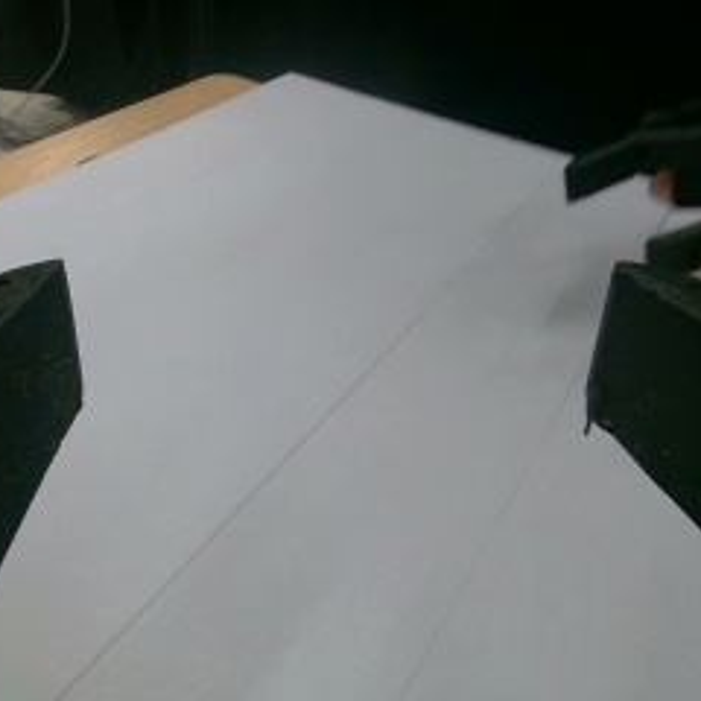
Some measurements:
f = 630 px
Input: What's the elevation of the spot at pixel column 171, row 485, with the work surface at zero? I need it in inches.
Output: 0.0 inches
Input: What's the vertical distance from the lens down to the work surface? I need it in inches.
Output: 8.9 inches
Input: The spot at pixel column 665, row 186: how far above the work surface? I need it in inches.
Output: 3.0 inches
